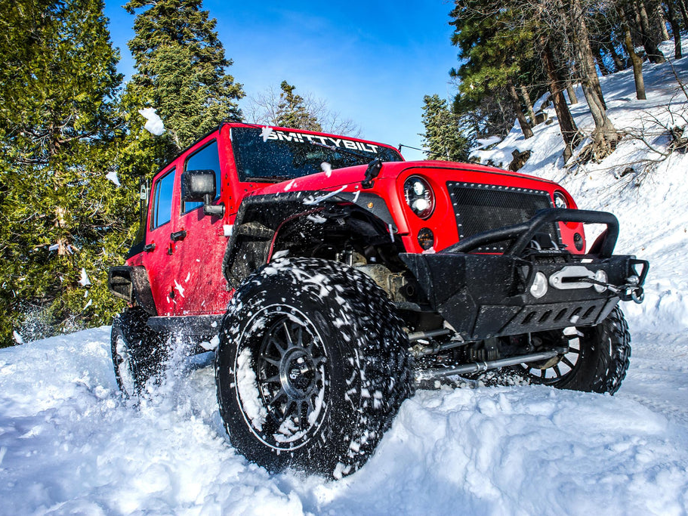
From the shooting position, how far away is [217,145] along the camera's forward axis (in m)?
3.55

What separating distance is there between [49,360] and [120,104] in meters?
11.4

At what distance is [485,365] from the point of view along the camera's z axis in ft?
8.01

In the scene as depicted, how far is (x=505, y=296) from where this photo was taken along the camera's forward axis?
77.0 inches

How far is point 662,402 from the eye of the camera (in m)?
2.76

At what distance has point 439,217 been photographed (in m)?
2.28

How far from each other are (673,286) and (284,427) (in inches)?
214

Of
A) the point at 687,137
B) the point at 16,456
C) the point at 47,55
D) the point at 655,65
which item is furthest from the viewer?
the point at 655,65

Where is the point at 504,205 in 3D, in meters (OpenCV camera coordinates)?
(0.90, -0.30, 2.60)

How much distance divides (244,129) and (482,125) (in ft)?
151

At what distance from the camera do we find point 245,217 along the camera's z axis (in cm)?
287

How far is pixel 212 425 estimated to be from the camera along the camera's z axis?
2.80 m

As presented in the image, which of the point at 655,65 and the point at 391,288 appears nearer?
the point at 391,288

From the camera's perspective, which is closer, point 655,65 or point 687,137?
point 687,137

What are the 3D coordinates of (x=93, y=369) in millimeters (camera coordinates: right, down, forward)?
(-2646, 1179, 4900)

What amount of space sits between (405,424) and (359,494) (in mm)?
336

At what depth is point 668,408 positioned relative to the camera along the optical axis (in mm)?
2591

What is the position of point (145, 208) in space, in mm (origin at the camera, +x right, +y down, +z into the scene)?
(-2241, -562, 5241)

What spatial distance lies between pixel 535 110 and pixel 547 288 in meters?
36.2

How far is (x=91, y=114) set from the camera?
44.1 feet

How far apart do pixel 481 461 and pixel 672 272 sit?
246 inches

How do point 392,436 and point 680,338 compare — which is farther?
point 680,338

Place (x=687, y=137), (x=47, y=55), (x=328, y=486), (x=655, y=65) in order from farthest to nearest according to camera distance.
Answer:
(x=655, y=65) > (x=47, y=55) > (x=687, y=137) > (x=328, y=486)
